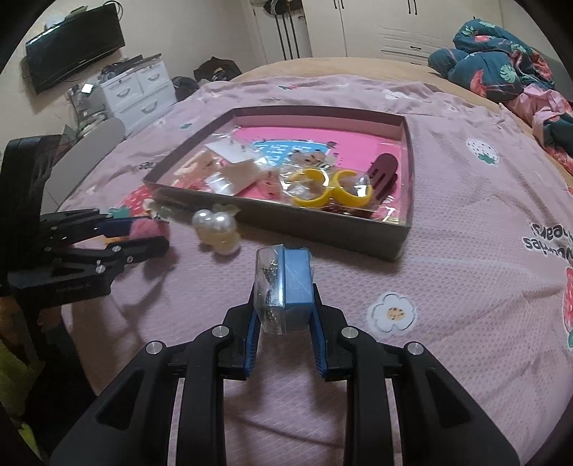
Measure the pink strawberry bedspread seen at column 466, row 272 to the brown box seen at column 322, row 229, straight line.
12.5 centimetres.
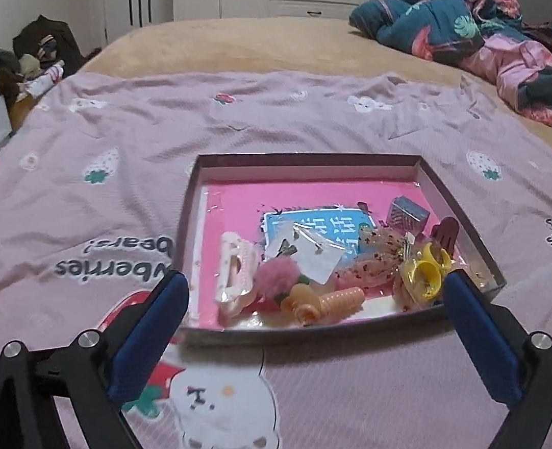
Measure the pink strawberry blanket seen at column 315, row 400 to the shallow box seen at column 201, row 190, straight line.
27.0 centimetres.
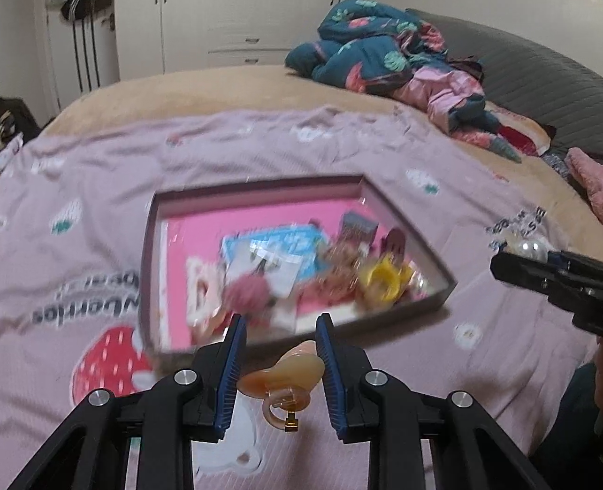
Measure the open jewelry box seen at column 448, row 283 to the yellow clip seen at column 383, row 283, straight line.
8.4 centimetres.
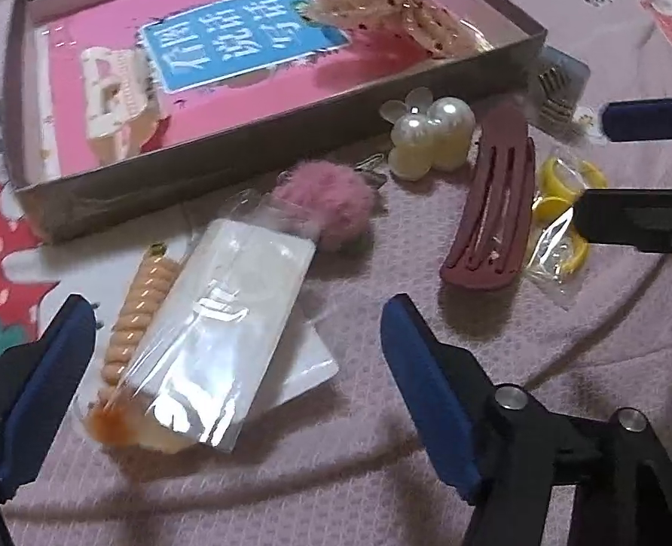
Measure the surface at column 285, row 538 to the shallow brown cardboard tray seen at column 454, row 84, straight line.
21.7 centimetres.
